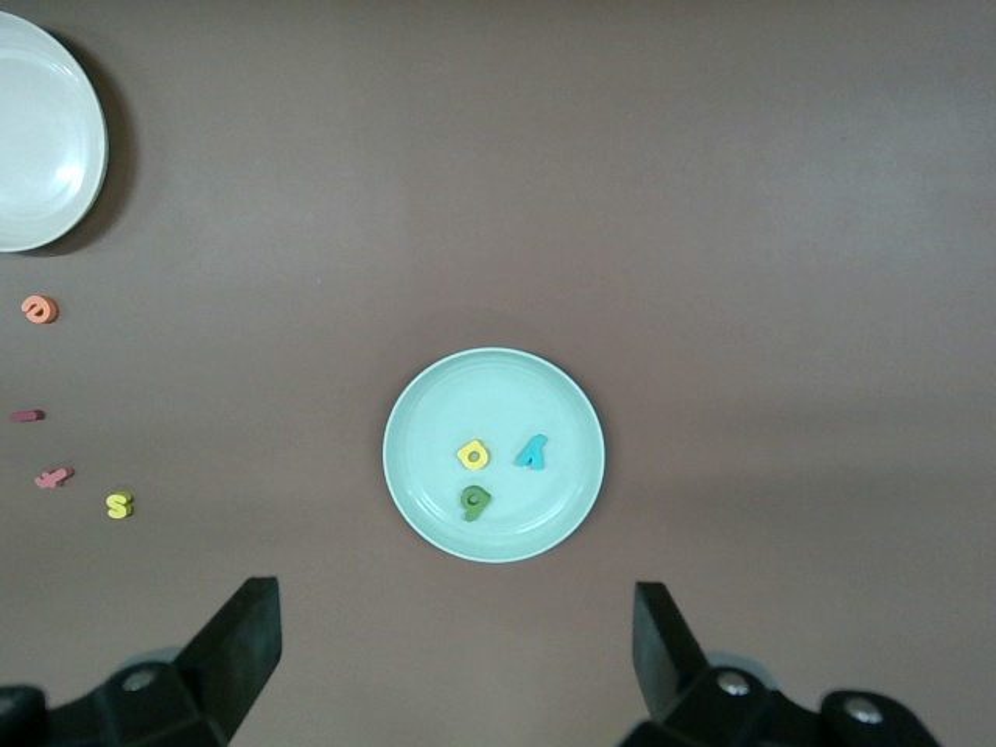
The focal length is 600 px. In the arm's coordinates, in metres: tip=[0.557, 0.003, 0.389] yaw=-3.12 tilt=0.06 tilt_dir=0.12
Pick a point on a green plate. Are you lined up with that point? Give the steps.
Green plate: pixel (428, 420)
Spot straight below the gripper: (511, 389)
Error right in the image: about -0.076 m
Error up in the image: about -0.028 m
Image right, in the arm's axes = (cos(yaw), sin(yaw)) = (cos(-3.12), sin(-3.12)) = (-1.000, -0.022)
Image up, in the arm's axes = (-sin(yaw), cos(yaw)) = (0.022, -1.000)
Move = error right * image right + error up * image up = -0.076 * (-1.000, -0.022) + (-0.028) * (0.022, -1.000) = (0.075, 0.030) m
Target = tip + move = (0.557, 0.003) + (0.075, 0.030) = (0.632, 0.033) m
Distance to move = sqrt(0.075^2 + 0.030^2) = 0.081 m
Lined up (within 0.02 m)? 0.081 >= 0.02, so no
